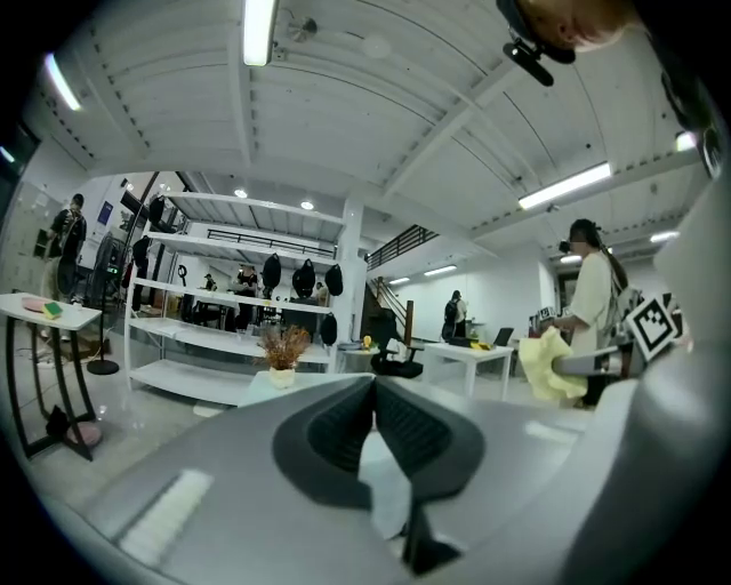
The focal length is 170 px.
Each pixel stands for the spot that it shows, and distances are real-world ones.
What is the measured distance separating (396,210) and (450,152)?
43.15 inches

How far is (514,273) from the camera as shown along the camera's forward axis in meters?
3.012

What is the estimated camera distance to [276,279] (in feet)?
4.192

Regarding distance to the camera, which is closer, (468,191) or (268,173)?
(268,173)

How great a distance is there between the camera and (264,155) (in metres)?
1.725

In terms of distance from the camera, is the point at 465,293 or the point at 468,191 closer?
the point at 468,191

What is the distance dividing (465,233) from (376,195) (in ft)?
6.437

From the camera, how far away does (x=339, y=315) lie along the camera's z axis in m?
1.596

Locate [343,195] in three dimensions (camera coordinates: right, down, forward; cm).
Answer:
(-35.2, -133.7, 220.0)

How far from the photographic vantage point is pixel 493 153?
142.7 cm

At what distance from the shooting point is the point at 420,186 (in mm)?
2231

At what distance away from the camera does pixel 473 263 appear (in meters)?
3.921

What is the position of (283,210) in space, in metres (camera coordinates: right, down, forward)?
(-0.794, -0.762, 1.434)

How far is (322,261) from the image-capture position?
1424mm

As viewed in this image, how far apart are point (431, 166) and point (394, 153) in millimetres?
498

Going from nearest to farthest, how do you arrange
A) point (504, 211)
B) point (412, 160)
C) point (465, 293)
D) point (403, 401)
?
point (403, 401), point (412, 160), point (504, 211), point (465, 293)

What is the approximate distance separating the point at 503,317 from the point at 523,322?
1.499 ft

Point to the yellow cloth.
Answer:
(547,371)
